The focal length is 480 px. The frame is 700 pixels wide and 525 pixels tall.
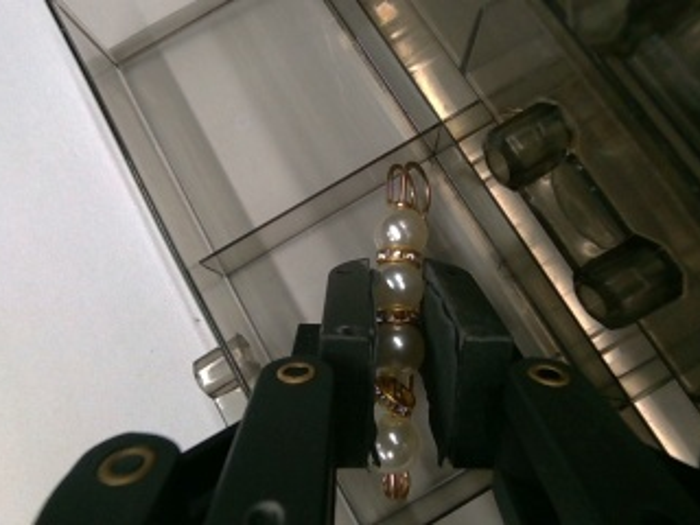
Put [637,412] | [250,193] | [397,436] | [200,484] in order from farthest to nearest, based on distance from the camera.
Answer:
[250,193] > [637,412] > [397,436] > [200,484]

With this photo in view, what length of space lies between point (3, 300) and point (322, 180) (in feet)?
0.30

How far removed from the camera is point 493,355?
0.229 ft

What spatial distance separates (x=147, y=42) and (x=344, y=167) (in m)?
0.07

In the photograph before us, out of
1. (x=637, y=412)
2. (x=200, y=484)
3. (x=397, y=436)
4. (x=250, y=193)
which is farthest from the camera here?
(x=250, y=193)

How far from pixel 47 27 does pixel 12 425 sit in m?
0.12

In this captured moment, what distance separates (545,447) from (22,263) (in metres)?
0.14

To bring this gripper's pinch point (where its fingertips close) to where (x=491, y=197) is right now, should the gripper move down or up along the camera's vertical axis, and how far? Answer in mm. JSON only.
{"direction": "up", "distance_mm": 23}

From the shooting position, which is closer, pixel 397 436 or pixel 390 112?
pixel 397 436

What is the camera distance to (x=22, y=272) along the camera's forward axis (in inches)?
5.06

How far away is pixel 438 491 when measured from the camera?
0.365 feet

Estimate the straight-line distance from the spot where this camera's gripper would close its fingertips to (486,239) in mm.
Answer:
32

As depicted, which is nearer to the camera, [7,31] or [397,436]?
[397,436]

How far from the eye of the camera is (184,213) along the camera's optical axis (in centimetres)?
13.0

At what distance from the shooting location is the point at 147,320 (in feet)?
0.41

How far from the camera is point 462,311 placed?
77mm

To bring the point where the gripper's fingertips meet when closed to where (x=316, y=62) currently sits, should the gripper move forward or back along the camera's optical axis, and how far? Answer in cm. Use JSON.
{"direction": "forward", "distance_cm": 2.5}

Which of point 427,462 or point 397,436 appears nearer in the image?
point 397,436

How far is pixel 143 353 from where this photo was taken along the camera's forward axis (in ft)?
0.40

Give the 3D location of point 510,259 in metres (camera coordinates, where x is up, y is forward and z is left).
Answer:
(0.001, 0.120, -0.040)

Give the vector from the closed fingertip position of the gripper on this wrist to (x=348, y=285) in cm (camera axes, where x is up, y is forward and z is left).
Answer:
(0.2, -2.6, 0.8)

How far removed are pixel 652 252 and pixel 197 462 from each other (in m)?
0.07

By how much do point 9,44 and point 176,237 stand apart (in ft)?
0.28

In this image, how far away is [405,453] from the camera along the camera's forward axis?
0.08 metres

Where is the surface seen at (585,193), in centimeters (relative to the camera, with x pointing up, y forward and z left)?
(1.0, 7.2, -3.6)

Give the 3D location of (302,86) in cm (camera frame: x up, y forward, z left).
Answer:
(5.0, 13.6, 1.3)

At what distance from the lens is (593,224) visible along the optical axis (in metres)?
0.07
